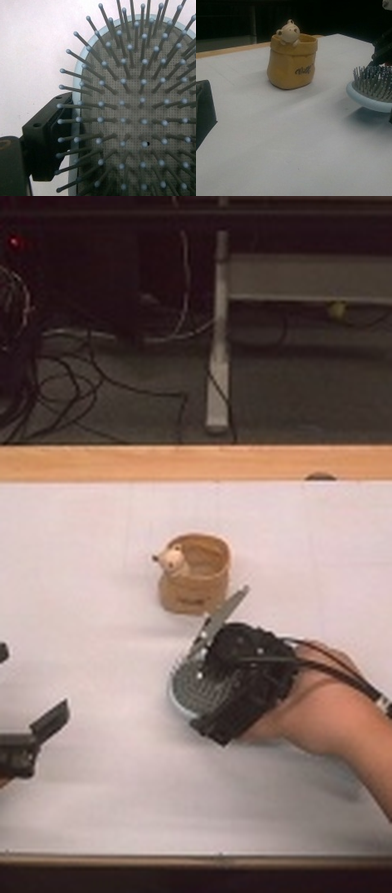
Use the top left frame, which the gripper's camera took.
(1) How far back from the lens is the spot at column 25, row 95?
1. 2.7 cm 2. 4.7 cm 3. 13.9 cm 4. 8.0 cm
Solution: 3
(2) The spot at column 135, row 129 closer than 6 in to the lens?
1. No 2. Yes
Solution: 2
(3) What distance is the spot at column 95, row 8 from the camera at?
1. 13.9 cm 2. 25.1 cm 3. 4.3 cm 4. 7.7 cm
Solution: 1
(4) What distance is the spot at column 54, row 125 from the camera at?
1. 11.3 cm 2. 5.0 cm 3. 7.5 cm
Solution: 3
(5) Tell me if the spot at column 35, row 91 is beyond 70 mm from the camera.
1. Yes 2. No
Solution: 1
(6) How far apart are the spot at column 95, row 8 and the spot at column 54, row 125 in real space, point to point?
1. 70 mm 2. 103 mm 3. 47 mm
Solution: 2
